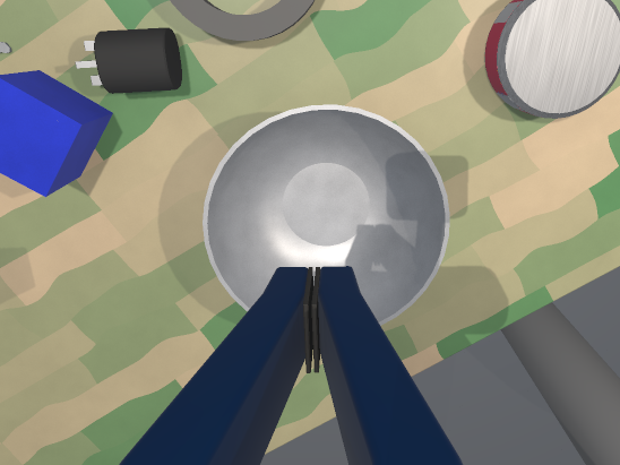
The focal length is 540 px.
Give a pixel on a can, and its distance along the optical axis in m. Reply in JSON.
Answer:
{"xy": [556, 50], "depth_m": 0.336}

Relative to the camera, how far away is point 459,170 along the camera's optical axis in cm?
39.9

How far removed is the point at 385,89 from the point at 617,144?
18.0 centimetres

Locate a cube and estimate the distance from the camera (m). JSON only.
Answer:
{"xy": [36, 130], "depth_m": 0.339}

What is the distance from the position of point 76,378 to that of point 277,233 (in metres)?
0.211

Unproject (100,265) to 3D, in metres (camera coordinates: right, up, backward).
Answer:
(-0.160, -0.025, -0.428)

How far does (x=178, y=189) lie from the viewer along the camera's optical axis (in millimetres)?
407

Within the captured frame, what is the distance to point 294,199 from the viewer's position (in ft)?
1.326

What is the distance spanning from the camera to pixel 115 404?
0.471 meters

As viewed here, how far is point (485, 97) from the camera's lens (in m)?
0.381

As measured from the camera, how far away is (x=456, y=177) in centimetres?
40.1

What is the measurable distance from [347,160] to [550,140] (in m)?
0.151

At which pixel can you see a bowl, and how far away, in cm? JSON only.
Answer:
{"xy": [328, 206], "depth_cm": 40.6}

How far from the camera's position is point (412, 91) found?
38.0cm

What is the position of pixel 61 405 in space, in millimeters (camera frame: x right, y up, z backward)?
(-206, -144, -472)

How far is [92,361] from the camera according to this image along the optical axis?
457mm

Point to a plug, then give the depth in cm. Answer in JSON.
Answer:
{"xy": [135, 60], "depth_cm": 33.9}

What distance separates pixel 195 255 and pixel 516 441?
1.381 meters
